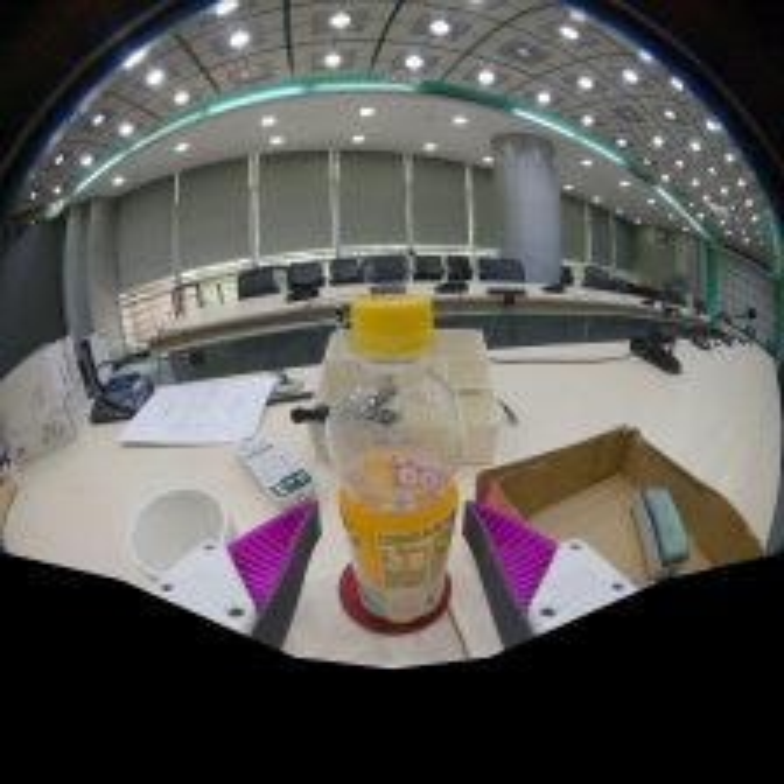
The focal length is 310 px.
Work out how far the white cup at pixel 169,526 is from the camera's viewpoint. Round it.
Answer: The white cup at pixel 169,526 sits about 18 cm away.
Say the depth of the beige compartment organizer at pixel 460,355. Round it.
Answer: It's 42 cm away.
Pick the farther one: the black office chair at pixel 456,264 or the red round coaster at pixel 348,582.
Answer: That would be the black office chair.
